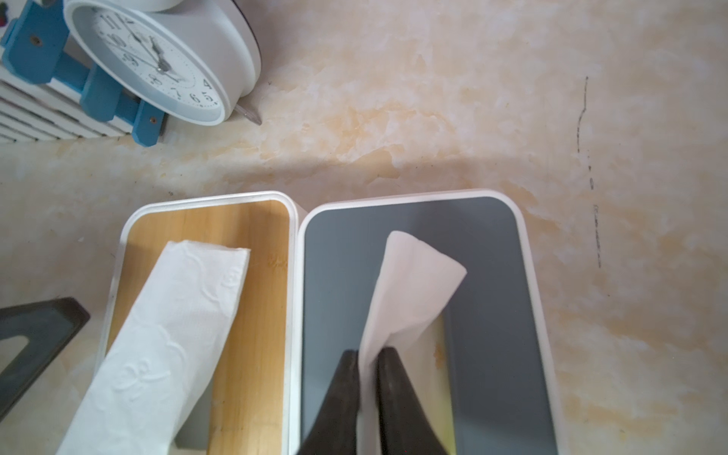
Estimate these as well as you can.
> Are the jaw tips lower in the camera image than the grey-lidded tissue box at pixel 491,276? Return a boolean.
True.
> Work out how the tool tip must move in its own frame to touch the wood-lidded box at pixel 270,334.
Left by 5.2cm; down by 2.3cm; forward by 3.5cm.
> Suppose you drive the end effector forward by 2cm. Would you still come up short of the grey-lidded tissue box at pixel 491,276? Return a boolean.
True
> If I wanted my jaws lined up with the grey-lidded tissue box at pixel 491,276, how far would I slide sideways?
Right by 6.1cm.
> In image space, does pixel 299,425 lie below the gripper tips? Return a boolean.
True.
